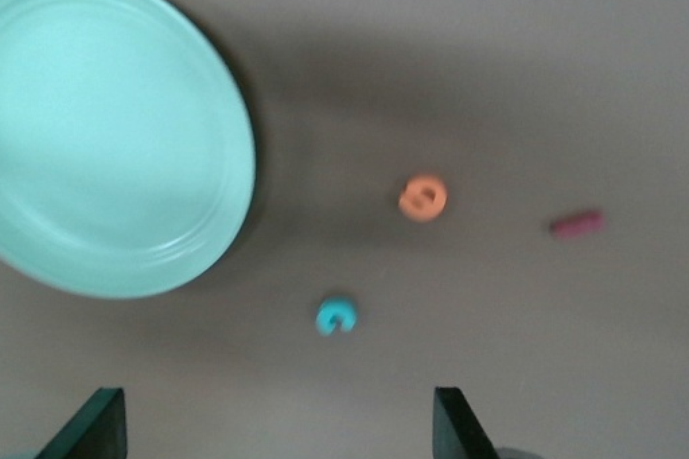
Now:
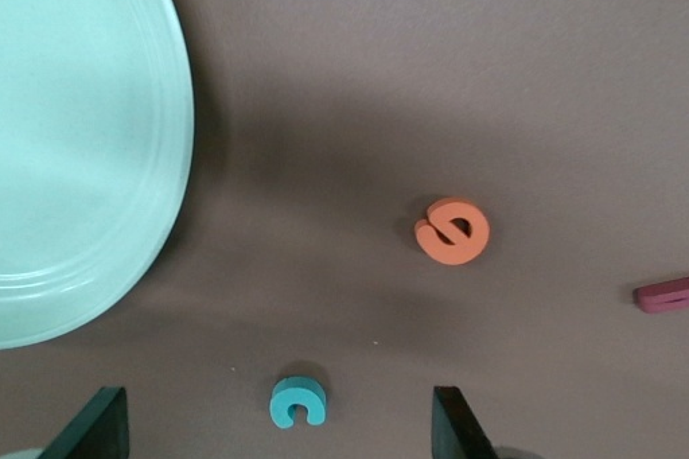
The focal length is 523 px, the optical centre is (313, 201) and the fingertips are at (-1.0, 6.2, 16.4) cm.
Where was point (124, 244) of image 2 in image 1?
[215, 224]
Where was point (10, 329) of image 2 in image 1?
[147, 283]
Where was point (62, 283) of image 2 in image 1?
[178, 251]
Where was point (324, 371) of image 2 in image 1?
[352, 293]
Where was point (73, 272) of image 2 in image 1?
[184, 244]
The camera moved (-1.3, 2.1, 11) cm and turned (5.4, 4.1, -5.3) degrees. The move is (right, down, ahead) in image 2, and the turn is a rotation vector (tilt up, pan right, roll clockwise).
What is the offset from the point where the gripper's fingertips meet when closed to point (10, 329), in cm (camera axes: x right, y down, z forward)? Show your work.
In image 1: (147, 283)
Lens distortion: small
Without the rotation = (147, 283) rotated by (-5.4, -4.1, 5.3) degrees = (92, 319)
Parallax in x = 92 − 10 = 82 px
Pixels from centre = 92 − 313 = -221 px
Depth = (focal length × move right − pixels from centre × move ahead) ÷ parallax = (523 × (-1.3) − (-221) × 11) ÷ 82 = (-679.9 − (-2431)) ÷ 82 = 1751.1 ÷ 82 = 21.4 cm
Right of the camera ≈ -12.6 cm
Down from the camera ≈ 5.3 cm
From the fingertips = (right, down, depth) − fingertips = (-12.6, 5.3, 21.4) − (-1.0, 6.2, 16.4) = (-11.6, -0.9, 5.0) cm
Is that point where the fingertips would close? no
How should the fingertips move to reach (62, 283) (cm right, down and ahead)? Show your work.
In image 1: (178, 251)
Lens distortion: small
Without the rotation = (178, 251) rotated by (-5.4, -4.1, 5.3) degrees = (129, 288)
Parallax in x = 129 − 62 = 67 px
Pixels from centre = 129 − 313 = -184 px
Depth = (focal length × move right − pixels from centre × move ahead) ÷ parallax = (523 × (-1.3) − (-184) × 11) ÷ 67 = (-679.9 − (-2024)) ÷ 67 = 1344.1 ÷ 67 = 20.1 cm
Right of the camera = (x − centre x) × depth ÷ focal length = (62 − 313) × 20.1 ÷ 523 = -9.6 cm
Down from the camera = (y − centre y) × depth ÷ focal length = (283 − 201) × 20.1 ÷ 523 = 3.2 cm
From the fingertips = (right, down, depth) − fingertips = (-9.6, 3.2, 20.1) − (-1.0, 6.2, 16.4) = (-8.6, -3.0, 3.7) cm
Is that point where the fingertips would close? no
